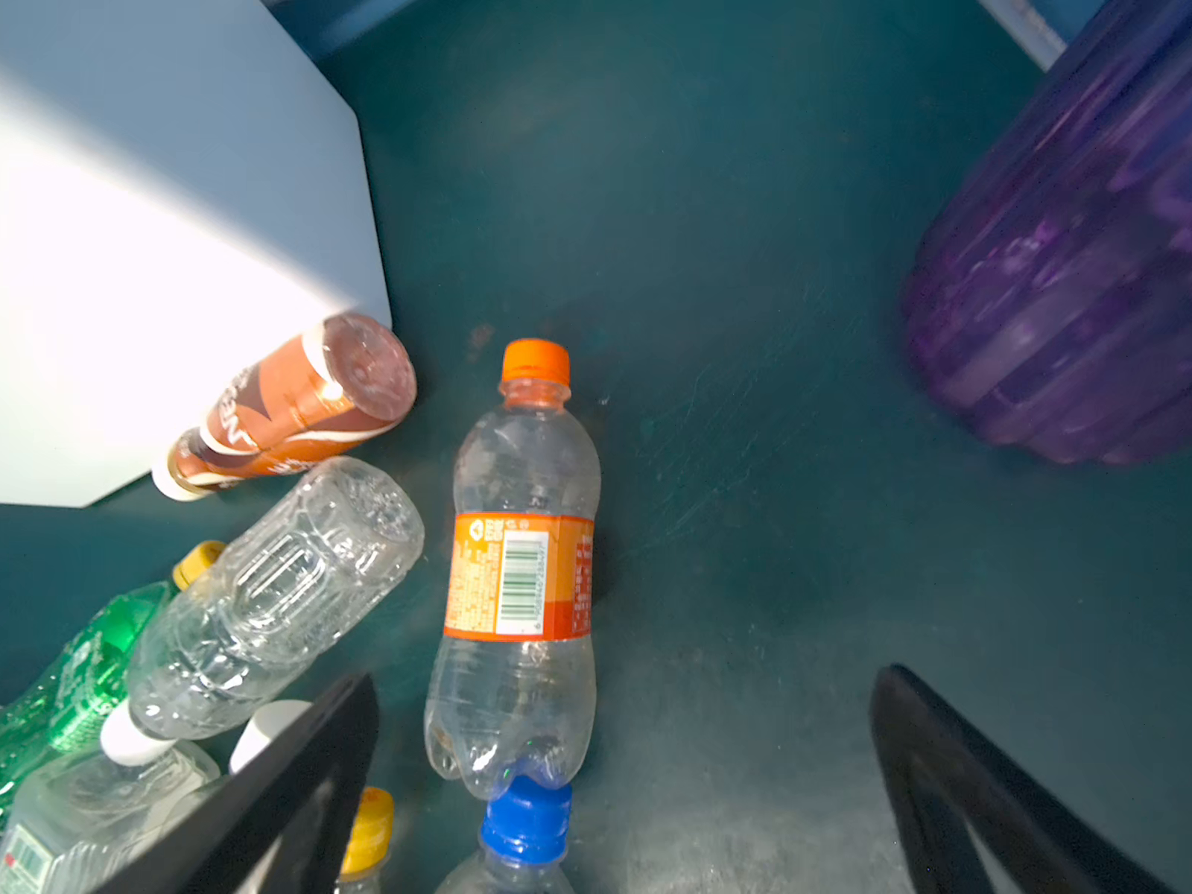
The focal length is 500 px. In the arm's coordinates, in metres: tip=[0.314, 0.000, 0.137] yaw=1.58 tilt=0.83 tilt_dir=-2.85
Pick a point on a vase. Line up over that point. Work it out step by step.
Vase: pixel (1129, 233)
Going straight down, the gripper lands at: (693, 640)
Error right in the image ≈ 0.110 m
Error up in the image ≈ 0.083 m
Image right, in the arm's axes = (cos(yaw), sin(yaw)) = (cos(1.58), sin(1.58)) = (-0.009, 1.000)
Image up, in the arm's axes = (-sin(yaw), cos(yaw)) = (-1.000, -0.009)
Move = error right × image right + error up × image up = 0.110 × (-0.009, 1.000) + 0.083 × (-1.000, -0.009) = (-0.084, 0.109) m
New position = tip + move = (0.314, 0.000) + (-0.084, 0.109) = (0.230, 0.109) m
Distance to move = √((-0.084)² + 0.109²) = 0.138 m
Lined up before moving (within 0.02 m)? 0.138 ≥ 0.02, so no
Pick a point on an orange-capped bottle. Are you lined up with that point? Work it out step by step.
Orange-capped bottle: pixel (521, 557)
Going straight down, the gripper lands at: (693, 640)
Error right in the image ≈ -0.053 m
Error up in the image ≈ 0.029 m
Image right, in the arm's axes = (cos(yaw), sin(yaw)) = (cos(1.58), sin(1.58)) = (-0.009, 1.000)
Image up, in the arm's axes = (-sin(yaw), cos(yaw)) = (-1.000, -0.009)
Move = error right × image right + error up × image up = -0.053 × (-0.009, 1.000) + 0.029 × (-1.000, -0.009) = (-0.029, -0.053) m
New position = tip + move = (0.314, 0.000) + (-0.029, -0.053) = (0.285, -0.053) m
Distance to move = √((-0.029)² + (-0.053)²) = 0.060 m
Lined up (within 0.02 m)? 0.060 ≥ 0.02, so no
